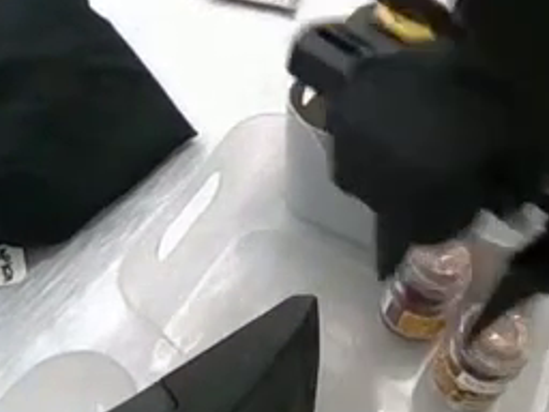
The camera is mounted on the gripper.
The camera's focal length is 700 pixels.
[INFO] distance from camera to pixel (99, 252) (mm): 411
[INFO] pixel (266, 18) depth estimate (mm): 566
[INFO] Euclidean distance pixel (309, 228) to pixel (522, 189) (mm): 248
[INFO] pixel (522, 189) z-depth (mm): 193
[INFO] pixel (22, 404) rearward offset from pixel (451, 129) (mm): 169
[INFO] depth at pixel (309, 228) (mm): 435
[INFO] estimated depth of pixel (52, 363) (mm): 367
